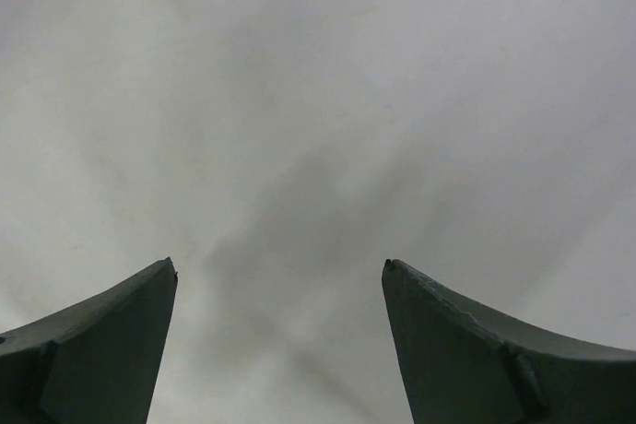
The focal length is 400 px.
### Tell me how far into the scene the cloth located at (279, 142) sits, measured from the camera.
17.8 centimetres

